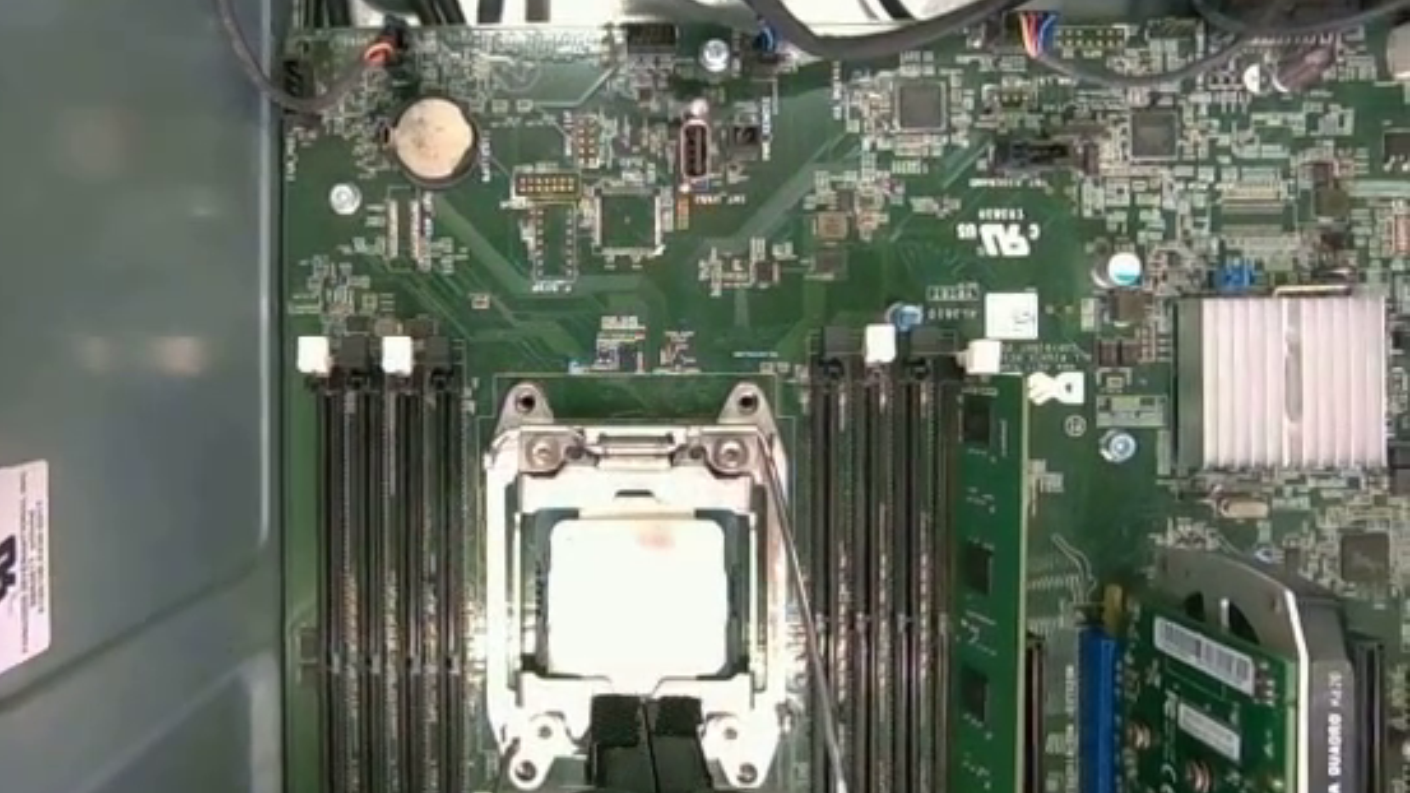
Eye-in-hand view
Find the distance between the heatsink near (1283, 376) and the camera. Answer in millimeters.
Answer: 241 millimeters.
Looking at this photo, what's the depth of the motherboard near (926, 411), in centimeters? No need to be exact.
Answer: 25 centimeters.
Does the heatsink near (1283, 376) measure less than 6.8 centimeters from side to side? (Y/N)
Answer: Y.
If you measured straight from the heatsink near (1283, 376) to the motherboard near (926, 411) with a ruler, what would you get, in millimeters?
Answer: 84 millimeters.
